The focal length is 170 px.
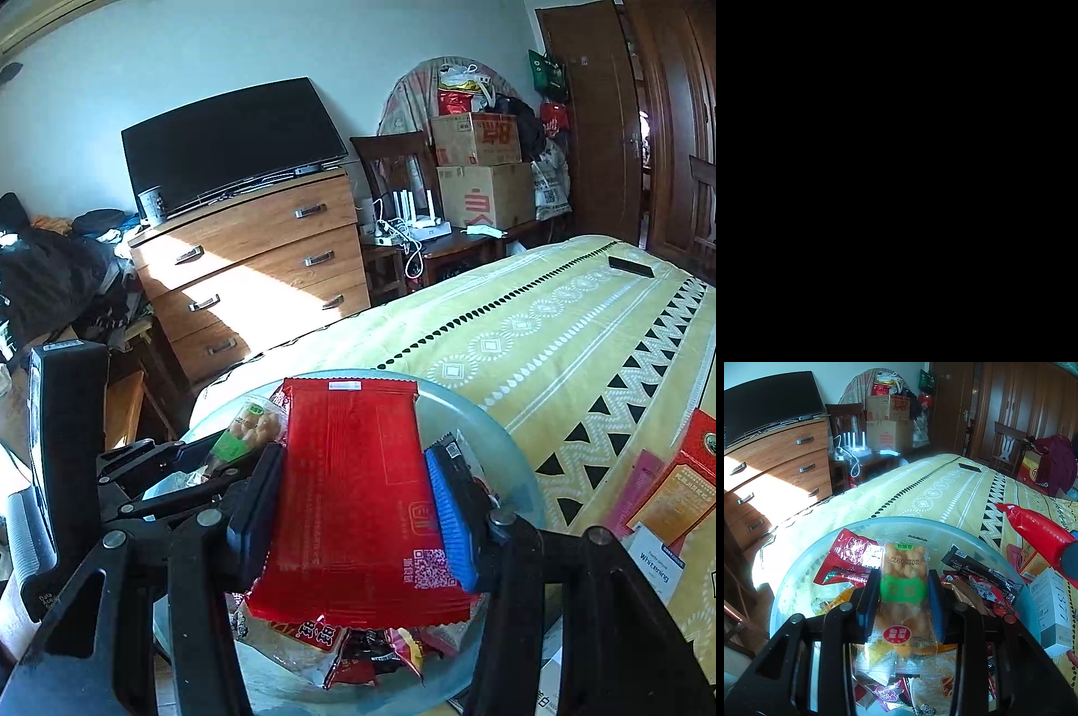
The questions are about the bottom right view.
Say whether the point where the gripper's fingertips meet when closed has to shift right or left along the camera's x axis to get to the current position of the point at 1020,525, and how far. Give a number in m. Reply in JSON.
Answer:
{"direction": "right", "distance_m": 0.068}

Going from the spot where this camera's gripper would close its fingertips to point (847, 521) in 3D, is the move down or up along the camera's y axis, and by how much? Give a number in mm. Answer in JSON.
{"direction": "up", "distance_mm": 80}

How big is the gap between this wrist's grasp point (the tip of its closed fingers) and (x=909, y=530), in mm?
168

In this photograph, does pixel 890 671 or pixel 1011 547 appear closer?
pixel 890 671

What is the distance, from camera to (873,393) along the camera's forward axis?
3.921 feet

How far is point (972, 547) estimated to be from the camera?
0.272 m

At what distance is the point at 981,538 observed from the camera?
464mm

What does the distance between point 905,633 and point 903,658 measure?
1.7cm

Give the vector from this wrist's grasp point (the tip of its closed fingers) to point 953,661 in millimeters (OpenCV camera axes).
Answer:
(54, 95, 1)

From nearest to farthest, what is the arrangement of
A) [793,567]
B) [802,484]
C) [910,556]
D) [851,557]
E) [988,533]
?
[910,556]
[793,567]
[851,557]
[988,533]
[802,484]

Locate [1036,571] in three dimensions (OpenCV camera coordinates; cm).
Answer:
(34.3, 8.4, 31.5)

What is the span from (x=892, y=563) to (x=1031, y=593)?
309mm

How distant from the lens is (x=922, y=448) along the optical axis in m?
1.822

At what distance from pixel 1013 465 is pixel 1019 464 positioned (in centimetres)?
16.8

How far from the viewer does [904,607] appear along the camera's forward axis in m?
0.093

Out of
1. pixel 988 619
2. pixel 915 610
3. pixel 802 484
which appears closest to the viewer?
pixel 988 619

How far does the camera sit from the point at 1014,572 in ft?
0.733

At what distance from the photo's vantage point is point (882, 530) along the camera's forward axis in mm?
278

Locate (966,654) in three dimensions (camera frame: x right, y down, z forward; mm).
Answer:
(24, 43, 48)

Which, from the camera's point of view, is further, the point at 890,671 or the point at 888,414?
the point at 888,414

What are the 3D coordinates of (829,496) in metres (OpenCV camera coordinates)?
(-0.525, -0.310, 1.109)

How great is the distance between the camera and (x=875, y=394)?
119.2 centimetres

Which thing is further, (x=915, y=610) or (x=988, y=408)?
(x=988, y=408)

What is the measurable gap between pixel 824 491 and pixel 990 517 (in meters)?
1.034

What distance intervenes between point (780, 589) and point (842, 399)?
167.0 cm

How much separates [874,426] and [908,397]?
636 millimetres

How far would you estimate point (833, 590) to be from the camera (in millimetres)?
189
